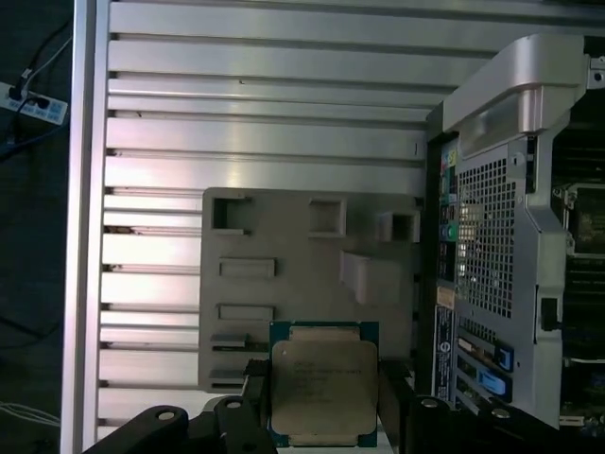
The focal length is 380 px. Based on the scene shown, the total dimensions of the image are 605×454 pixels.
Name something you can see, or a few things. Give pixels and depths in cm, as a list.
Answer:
- cpu [321, 388]: 14.5 cm

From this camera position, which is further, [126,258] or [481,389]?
[126,258]

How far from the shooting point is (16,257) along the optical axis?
1.156 meters

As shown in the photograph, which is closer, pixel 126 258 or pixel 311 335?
pixel 311 335

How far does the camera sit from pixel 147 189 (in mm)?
383

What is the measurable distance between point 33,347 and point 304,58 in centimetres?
127.8

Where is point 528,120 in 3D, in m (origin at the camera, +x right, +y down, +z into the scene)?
(0.141, -0.069, 0.230)

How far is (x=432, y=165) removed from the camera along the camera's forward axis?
1.220 feet

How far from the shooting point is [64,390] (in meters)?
0.377

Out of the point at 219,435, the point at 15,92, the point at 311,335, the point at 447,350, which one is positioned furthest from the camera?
the point at 15,92

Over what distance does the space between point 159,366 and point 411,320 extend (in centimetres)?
26.4

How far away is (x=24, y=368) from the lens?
1.170 metres

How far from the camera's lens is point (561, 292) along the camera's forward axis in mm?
222

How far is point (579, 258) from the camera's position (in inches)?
14.80

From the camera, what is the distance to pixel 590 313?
0.378m

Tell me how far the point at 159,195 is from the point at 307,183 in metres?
0.152

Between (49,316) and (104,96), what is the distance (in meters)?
1.063

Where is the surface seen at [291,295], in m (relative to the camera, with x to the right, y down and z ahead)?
(-0.011, 0.065, 0.379)
